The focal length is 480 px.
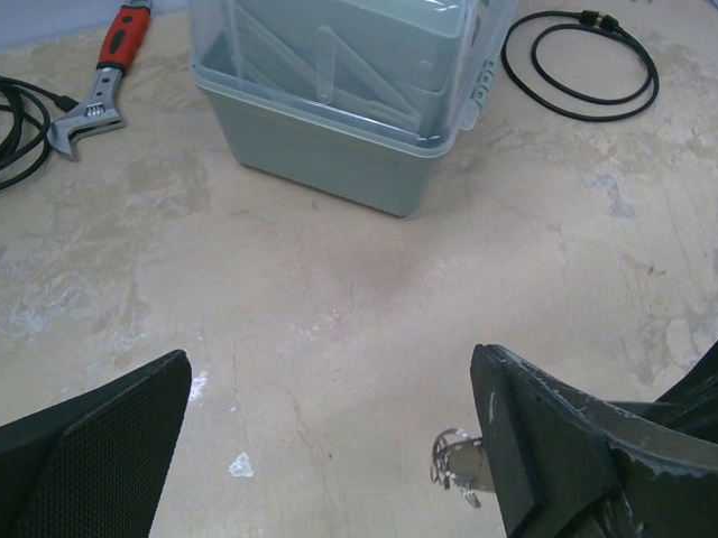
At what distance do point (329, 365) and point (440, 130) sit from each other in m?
0.197

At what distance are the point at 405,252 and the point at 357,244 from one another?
0.044 m

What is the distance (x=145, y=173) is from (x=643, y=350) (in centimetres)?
47.6

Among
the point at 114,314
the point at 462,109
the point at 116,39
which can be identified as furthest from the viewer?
the point at 116,39

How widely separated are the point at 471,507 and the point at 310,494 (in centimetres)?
11.4

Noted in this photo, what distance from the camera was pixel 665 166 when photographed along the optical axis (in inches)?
19.72

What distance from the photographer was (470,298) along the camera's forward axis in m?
0.415

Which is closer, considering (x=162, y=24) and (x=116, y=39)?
(x=116, y=39)

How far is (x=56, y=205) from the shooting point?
440 millimetres

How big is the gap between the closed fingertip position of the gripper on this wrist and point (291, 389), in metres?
0.237

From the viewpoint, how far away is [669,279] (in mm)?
435

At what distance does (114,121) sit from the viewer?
488 mm

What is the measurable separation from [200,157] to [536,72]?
394mm

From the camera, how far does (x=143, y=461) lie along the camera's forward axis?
0.342 feet

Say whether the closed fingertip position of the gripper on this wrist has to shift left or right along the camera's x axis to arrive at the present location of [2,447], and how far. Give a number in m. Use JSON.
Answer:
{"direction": "left", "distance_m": 0.046}

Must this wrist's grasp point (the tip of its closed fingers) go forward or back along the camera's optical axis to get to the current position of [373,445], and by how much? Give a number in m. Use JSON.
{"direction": "forward", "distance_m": 0.205}

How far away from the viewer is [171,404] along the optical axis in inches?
4.76

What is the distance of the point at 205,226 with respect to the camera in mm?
436

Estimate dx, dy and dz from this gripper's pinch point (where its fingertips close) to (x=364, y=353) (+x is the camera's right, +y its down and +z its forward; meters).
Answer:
(0.010, 0.042, 0.238)

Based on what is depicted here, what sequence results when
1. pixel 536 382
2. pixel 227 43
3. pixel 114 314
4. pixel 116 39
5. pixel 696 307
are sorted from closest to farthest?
pixel 536 382 → pixel 227 43 → pixel 114 314 → pixel 696 307 → pixel 116 39

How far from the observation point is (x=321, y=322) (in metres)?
0.398

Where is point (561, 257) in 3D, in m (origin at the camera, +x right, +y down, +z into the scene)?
(0.187, -0.011, 0.441)

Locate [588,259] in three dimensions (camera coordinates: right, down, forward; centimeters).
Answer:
(21.2, -0.9, 44.0)

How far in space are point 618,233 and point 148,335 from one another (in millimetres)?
432

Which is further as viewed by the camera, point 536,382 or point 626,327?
point 626,327

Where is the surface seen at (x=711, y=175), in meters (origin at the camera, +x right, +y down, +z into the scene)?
(0.371, -0.098, 0.498)
